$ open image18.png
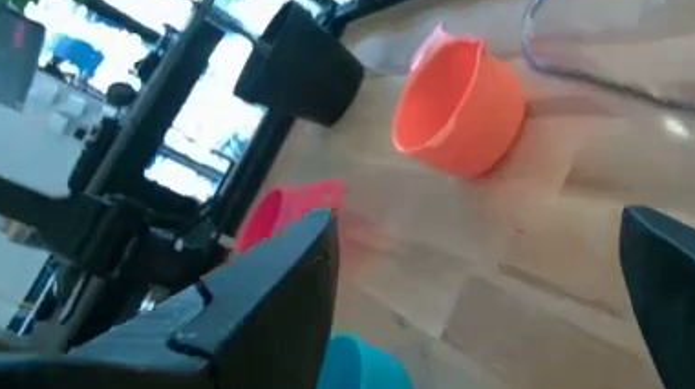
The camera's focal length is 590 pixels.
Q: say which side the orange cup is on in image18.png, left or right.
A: right
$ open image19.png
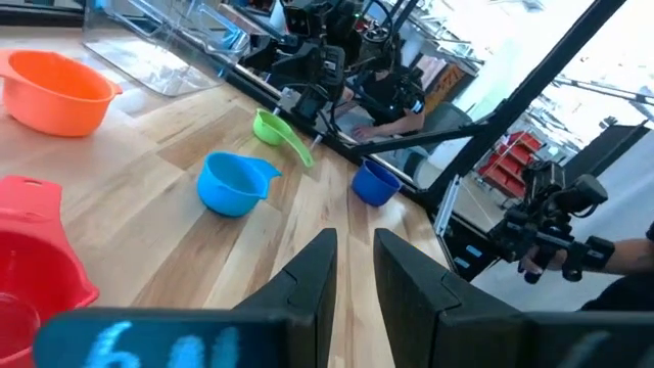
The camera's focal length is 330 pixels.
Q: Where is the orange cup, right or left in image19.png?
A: left
